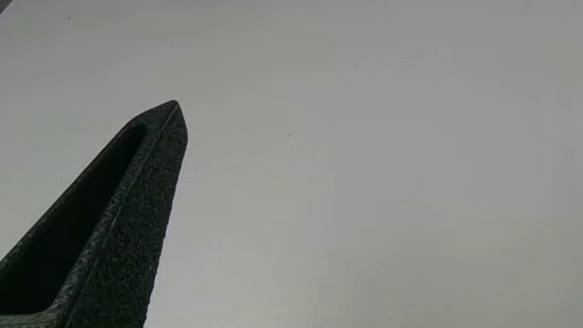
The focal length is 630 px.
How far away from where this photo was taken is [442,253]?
253 millimetres

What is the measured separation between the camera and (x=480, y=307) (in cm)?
23.2

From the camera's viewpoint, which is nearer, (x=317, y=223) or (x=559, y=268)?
(x=559, y=268)

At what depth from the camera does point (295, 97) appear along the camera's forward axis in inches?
13.61

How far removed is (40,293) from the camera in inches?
3.42

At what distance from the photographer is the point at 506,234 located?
0.254 meters

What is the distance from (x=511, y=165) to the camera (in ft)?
0.923

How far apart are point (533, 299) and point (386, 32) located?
0.666 feet

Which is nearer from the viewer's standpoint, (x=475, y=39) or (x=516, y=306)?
(x=516, y=306)

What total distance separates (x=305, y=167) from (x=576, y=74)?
15.7 cm

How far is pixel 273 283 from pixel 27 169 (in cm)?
15.5

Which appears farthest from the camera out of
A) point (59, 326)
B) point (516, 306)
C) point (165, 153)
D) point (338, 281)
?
point (338, 281)

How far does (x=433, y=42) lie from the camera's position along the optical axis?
36.3cm

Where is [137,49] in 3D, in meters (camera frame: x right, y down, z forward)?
(-0.094, -0.072, 0.407)

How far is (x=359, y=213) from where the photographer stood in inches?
10.93

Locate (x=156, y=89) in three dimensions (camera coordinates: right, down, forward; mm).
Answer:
(-75, -43, 373)

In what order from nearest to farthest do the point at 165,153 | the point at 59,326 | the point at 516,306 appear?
the point at 59,326, the point at 165,153, the point at 516,306

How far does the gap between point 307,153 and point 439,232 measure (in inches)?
3.20

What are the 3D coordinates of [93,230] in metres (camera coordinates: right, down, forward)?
(-0.028, 0.009, 0.095)

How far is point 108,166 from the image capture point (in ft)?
0.341

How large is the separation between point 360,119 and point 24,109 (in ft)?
0.634

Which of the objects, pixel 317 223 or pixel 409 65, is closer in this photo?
pixel 317 223

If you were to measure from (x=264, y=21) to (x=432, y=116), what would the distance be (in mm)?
147
